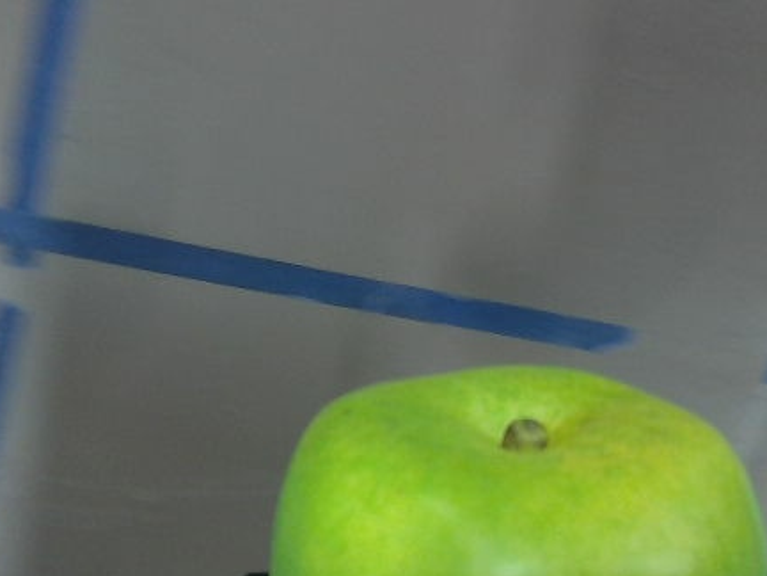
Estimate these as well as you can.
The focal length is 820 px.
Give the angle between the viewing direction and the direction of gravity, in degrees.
12
